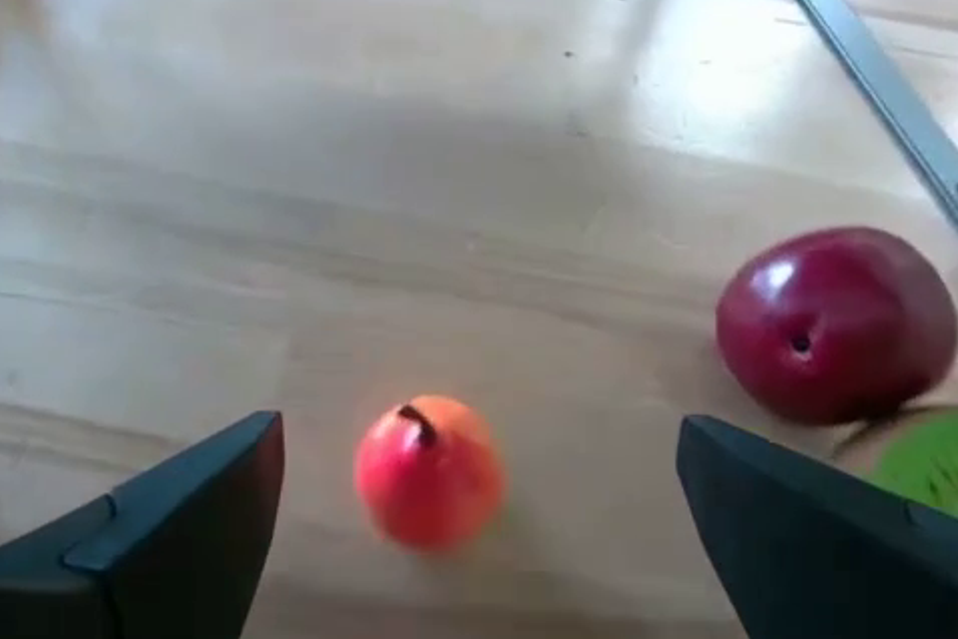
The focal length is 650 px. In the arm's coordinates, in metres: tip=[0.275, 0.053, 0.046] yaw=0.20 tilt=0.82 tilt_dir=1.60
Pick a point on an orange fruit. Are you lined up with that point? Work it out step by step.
Orange fruit: pixel (427, 471)
Where the gripper would land if lowered straight down: (453, 470)
Offset right in the picture ≈ -0.005 m
Offset up in the picture ≈ 0.000 m
Picture right, in the arm's axes = (cos(yaw), sin(yaw)) = (cos(0.20), sin(0.20)) = (0.980, 0.199)
Picture up, in the arm's axes = (-sin(yaw), cos(yaw)) = (-0.199, 0.980)
Move = offset right × picture right + offset up × picture up = -0.005 × (0.980, 0.199) + 0.000 × (-0.199, 0.980) = (-0.005, -0.001) m
Goal = tip + move = (0.275, 0.053) + (-0.005, -0.001) = (0.270, 0.052) m
Distance to move = √((-0.005)² + (-0.001)²) = 0.005 m
Lined up (within 0.02 m)? 0.005 < 0.02, so yes
